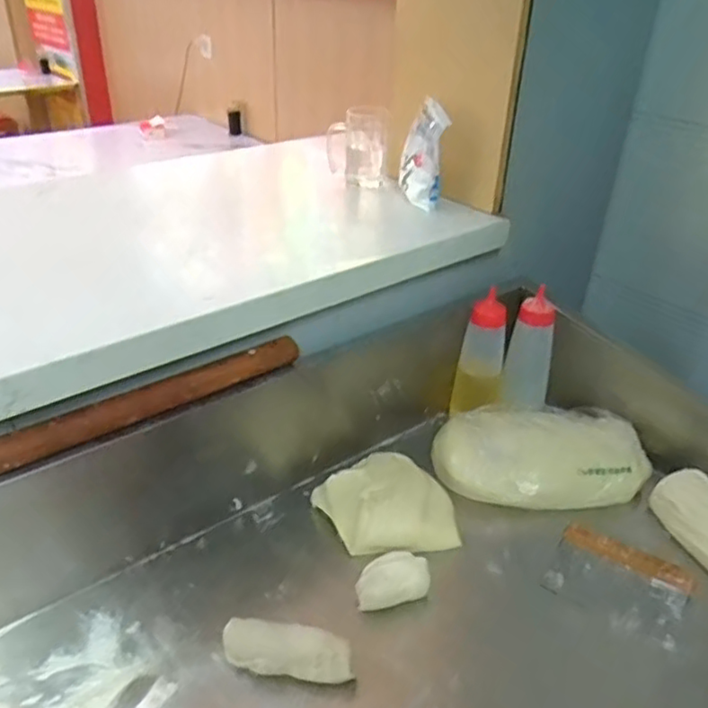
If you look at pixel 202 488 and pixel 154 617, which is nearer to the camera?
pixel 154 617

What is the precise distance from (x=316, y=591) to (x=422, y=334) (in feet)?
1.243

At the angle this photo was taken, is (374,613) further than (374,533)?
No

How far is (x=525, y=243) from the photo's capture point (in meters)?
1.344

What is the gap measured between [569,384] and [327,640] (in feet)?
1.797

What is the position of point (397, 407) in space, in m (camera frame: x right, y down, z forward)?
(0.064, 0.079, 0.980)

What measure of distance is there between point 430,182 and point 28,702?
806 mm

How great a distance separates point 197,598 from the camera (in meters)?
0.744

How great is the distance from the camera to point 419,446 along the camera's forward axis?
1.025 metres

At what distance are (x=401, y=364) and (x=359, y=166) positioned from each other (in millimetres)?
351

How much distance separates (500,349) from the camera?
99.3 cm

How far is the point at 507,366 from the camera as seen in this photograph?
101.5 centimetres

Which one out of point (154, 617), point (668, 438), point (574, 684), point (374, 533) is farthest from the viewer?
point (668, 438)

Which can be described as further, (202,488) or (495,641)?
(202,488)

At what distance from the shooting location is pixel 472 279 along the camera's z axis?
1214 millimetres

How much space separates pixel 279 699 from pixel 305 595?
11.9cm

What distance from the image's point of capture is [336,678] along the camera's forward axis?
642 mm

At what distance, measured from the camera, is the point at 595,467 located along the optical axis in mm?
882

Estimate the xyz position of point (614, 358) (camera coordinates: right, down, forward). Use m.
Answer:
(0.369, 0.006, 0.941)

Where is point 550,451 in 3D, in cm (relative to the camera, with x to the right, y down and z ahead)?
(26.0, 12.9, 88.1)

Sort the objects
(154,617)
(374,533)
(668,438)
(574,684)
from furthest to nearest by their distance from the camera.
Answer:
(668,438) → (374,533) → (154,617) → (574,684)

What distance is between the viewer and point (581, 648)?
68.8 centimetres

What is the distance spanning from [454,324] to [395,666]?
45.3 centimetres
